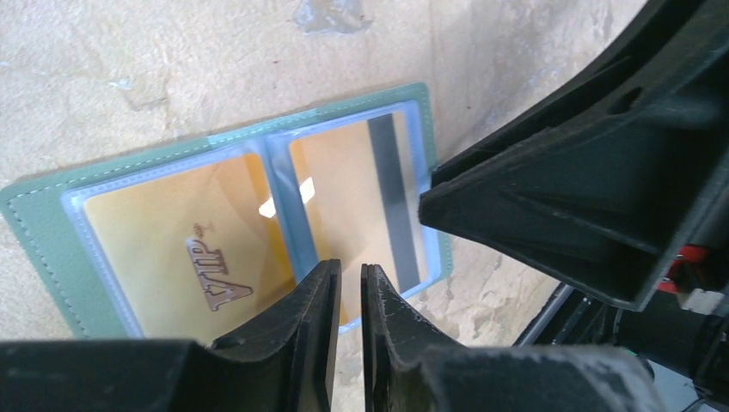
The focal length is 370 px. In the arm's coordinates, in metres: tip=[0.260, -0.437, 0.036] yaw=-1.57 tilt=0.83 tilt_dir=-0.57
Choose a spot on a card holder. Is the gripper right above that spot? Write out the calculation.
Card holder: at (204, 227)
Where the gripper would land: (330, 256)
Offset right in the image ≈ -0.051 m
Offset up in the image ≈ 0.018 m
Image right, in the arm's axes = (cos(yaw), sin(yaw)) = (cos(-1.57), sin(-1.57)) = (0.001, -1.000)
Image up, in the arm's axes = (-sin(yaw), cos(yaw)) = (1.000, 0.001)
Move = offset right × image right + offset up × image up = -0.051 × (0.001, -1.000) + 0.018 × (1.000, 0.001) = (0.018, 0.051) m
Goal = tip + move = (0.260, -0.437) + (0.018, 0.051) = (0.278, -0.386) m
Distance to move = √(0.018² + 0.051²) = 0.054 m
Lined up (within 0.02 m)? 0.054 ≥ 0.02, so no
